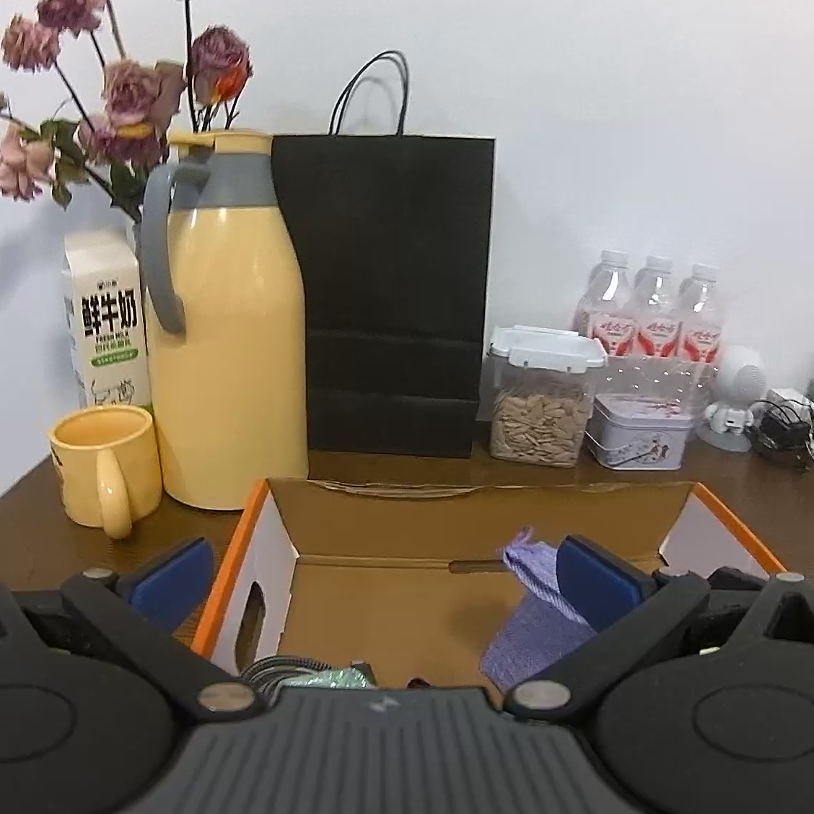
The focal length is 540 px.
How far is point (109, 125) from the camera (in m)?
0.379
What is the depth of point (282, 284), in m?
0.418
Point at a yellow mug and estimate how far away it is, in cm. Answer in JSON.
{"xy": [102, 450], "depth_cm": 37.5}
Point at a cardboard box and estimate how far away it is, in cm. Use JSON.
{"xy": [391, 578], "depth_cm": 37.0}
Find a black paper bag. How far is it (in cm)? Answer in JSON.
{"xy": [387, 219], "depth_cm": 49.9}
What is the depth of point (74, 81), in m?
0.536
